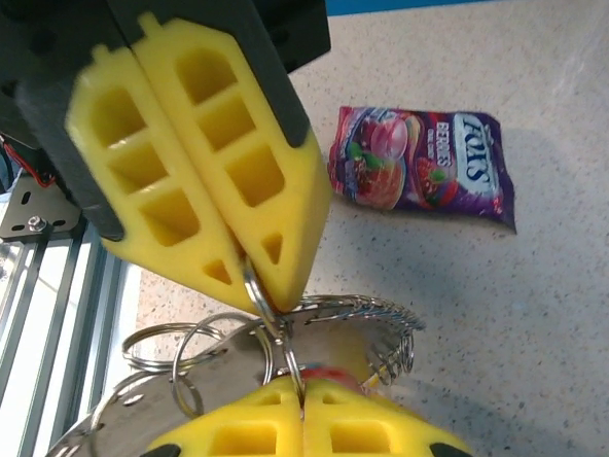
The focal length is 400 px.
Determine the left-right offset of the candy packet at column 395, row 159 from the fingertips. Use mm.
81 millimeters right, approximately.
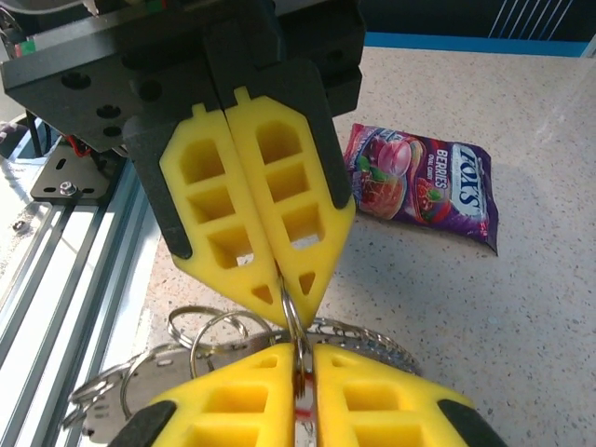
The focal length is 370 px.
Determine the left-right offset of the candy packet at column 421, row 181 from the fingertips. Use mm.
114 millimeters right, approximately.
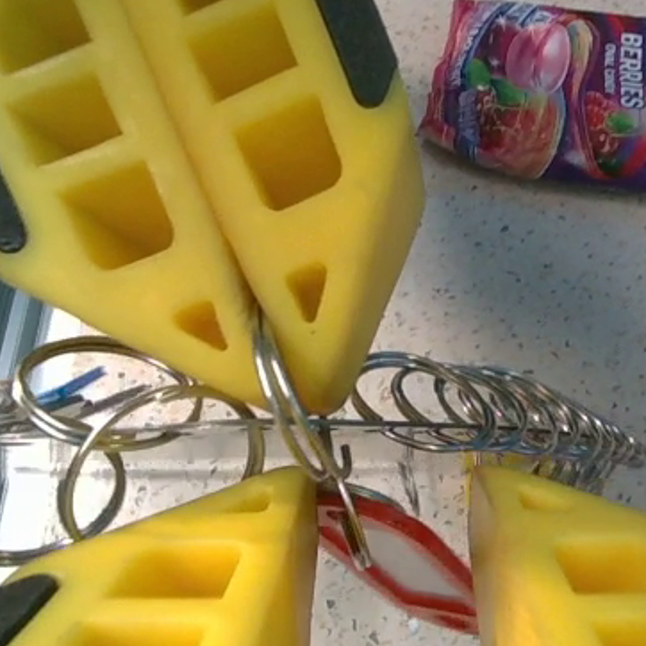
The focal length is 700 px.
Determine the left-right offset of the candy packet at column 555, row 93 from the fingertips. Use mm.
82 millimeters right, approximately.
